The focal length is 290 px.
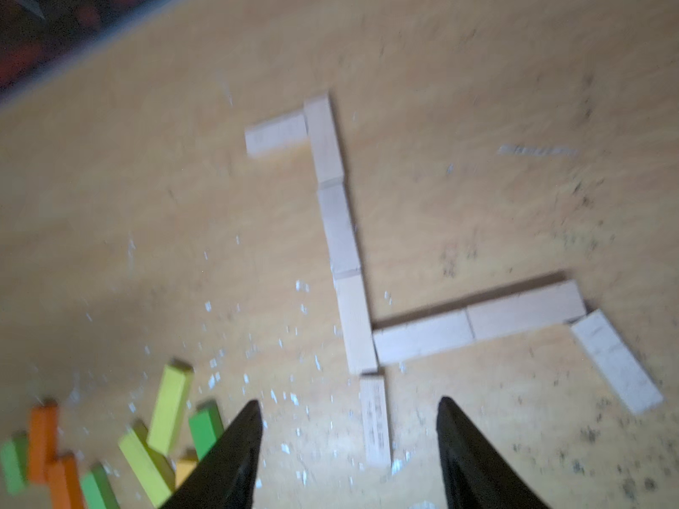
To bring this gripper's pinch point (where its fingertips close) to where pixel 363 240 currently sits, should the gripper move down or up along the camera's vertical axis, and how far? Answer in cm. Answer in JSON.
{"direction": "up", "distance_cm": 6.4}

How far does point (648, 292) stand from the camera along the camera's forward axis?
0.236 m

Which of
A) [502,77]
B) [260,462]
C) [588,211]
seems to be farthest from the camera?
[260,462]

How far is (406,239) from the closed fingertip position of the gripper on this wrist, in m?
0.213

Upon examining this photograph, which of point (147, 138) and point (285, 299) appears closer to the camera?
point (285, 299)

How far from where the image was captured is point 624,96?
0.816ft

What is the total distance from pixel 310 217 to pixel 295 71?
163mm

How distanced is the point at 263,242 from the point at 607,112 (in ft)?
1.147

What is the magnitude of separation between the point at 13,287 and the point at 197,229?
334 mm

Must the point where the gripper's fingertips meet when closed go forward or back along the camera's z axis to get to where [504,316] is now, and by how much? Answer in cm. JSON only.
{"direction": "forward", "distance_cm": 15.6}

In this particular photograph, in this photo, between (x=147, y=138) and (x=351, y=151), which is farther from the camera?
(x=147, y=138)

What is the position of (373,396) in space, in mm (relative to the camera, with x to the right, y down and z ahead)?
(32, 126, 273)

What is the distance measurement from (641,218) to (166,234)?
493 mm

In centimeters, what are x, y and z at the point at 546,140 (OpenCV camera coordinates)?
(19.1, -9.8, 26.2)

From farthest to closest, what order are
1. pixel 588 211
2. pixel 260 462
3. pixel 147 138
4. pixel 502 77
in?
pixel 147 138 > pixel 260 462 > pixel 502 77 > pixel 588 211

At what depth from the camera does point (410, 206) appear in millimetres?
289

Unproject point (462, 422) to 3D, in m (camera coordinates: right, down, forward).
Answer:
(0.035, 0.044, 0.080)

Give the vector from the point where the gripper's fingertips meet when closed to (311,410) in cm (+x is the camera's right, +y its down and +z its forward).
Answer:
(-3.0, 10.3, 20.6)

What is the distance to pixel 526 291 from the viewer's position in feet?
0.848

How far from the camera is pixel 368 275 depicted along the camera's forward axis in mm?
295

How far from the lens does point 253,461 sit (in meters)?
0.089

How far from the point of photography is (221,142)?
35.2cm

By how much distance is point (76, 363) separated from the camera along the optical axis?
390 mm

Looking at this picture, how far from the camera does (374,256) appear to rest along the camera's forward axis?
0.295m

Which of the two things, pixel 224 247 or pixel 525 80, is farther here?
pixel 224 247

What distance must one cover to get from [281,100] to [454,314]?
28.9 cm

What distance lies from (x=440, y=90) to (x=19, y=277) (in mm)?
630
